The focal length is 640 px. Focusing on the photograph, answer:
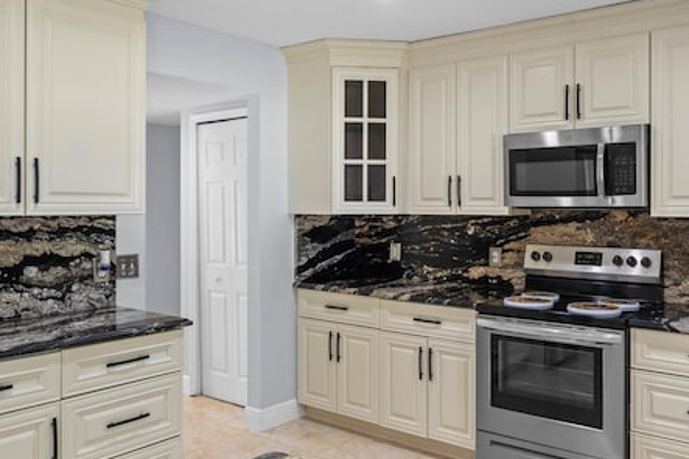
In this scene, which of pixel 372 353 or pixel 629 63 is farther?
pixel 372 353

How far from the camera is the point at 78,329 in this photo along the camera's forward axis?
9.05ft

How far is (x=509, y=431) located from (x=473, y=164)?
58.9 inches

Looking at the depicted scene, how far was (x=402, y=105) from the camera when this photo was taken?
4007 mm

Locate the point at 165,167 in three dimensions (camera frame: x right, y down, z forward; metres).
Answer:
(-1.69, -0.59, 6.19)

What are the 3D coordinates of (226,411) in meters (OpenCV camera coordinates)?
(-0.81, 1.26, 4.56)

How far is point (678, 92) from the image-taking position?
9.72 feet

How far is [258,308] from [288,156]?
99cm

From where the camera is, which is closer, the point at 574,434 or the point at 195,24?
the point at 574,434

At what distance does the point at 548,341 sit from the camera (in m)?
3.00

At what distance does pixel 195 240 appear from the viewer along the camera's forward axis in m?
4.92

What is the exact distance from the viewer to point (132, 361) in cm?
276

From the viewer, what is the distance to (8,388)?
240cm

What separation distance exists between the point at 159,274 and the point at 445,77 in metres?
3.49

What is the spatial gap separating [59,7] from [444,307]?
2322 millimetres

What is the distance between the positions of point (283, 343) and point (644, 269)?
2227mm

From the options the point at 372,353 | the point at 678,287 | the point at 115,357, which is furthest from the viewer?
the point at 372,353

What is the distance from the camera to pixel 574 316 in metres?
2.92

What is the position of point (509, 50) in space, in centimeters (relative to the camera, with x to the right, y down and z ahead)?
(93, -101, 353)

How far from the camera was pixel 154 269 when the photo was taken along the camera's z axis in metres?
6.06

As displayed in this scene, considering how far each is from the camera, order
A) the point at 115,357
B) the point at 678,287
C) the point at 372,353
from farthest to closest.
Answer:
the point at 372,353
the point at 678,287
the point at 115,357

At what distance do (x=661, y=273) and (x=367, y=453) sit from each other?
1899 millimetres
